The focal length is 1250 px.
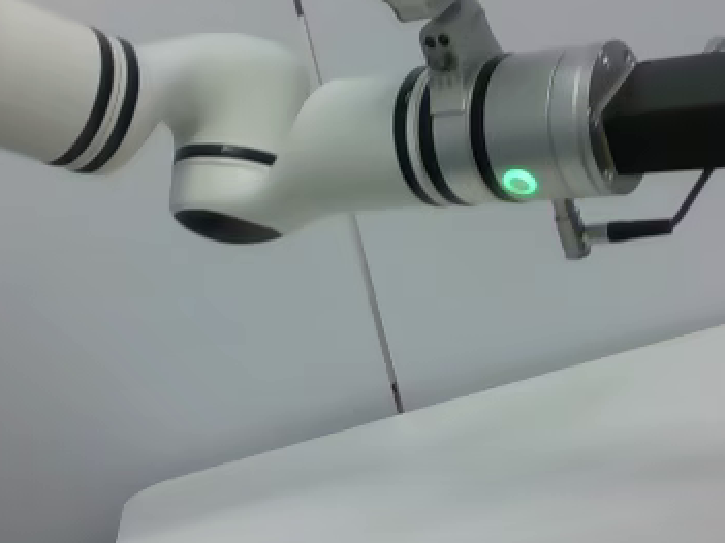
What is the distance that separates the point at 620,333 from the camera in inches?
34.40

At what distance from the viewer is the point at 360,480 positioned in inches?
30.21

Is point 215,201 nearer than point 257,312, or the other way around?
point 215,201

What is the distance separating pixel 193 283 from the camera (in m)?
0.840

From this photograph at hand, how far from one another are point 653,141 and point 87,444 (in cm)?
51.2

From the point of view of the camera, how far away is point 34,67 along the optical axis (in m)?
0.529

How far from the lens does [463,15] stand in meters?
0.499

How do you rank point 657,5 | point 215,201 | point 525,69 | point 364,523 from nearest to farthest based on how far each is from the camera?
1. point 525,69
2. point 215,201
3. point 364,523
4. point 657,5

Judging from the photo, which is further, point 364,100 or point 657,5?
point 657,5

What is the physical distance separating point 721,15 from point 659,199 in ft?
0.424

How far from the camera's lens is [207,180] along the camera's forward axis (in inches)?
23.06

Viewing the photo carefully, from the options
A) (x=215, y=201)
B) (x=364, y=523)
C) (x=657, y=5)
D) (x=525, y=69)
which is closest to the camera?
(x=525, y=69)

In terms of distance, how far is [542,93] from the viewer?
491 mm

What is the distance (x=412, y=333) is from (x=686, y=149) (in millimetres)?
410

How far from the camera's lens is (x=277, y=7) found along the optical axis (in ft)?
2.634

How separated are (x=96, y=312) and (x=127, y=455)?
0.333ft

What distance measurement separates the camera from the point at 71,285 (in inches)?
32.74

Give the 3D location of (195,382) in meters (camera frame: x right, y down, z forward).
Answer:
(-0.114, 0.076, 0.853)

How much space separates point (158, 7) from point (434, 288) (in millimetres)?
259

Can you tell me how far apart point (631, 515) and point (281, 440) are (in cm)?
30.6

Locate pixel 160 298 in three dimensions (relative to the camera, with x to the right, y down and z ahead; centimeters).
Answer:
(-13.5, 1.8, 84.0)

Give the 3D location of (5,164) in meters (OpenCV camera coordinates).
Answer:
(-0.230, -0.069, 0.812)
